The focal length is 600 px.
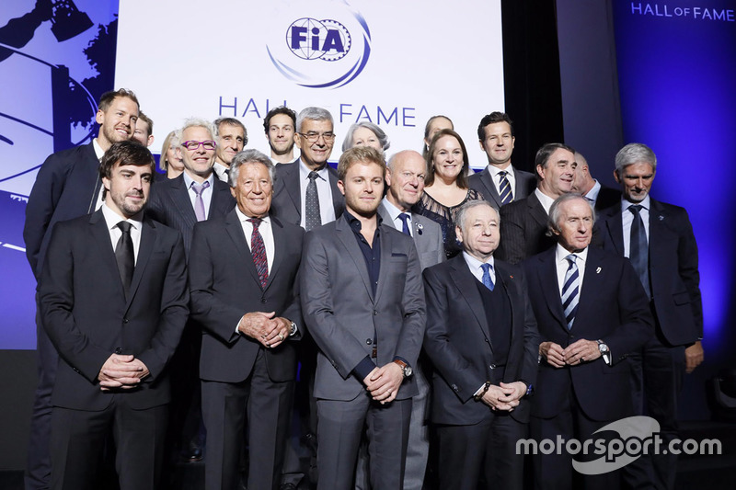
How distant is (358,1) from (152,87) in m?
1.81

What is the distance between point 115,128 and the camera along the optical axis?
123 inches

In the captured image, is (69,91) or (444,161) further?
(69,91)

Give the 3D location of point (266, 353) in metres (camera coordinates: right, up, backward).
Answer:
(-0.46, -0.49, -2.70)

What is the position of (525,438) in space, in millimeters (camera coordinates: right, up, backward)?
(726, -889, -2764)

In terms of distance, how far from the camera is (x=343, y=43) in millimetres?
4891

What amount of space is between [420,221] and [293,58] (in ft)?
7.58

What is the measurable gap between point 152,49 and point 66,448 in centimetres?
326

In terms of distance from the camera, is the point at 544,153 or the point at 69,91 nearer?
the point at 544,153

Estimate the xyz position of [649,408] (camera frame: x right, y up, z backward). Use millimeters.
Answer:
(1663, -966, -3543)

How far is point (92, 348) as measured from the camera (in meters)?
2.36

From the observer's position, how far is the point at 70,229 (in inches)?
97.0

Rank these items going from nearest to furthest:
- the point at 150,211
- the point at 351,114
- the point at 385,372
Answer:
1. the point at 385,372
2. the point at 150,211
3. the point at 351,114

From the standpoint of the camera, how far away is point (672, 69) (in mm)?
5238

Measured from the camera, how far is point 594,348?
2828 millimetres

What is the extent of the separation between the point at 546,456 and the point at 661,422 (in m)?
1.10

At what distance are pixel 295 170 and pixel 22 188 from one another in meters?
2.67

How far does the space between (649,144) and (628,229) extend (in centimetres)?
186

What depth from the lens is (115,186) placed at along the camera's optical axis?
253 cm

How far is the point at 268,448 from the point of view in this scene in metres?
2.68

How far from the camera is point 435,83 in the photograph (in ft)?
16.4

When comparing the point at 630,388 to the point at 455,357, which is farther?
the point at 630,388

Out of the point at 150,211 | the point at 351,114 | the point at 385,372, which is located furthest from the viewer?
the point at 351,114
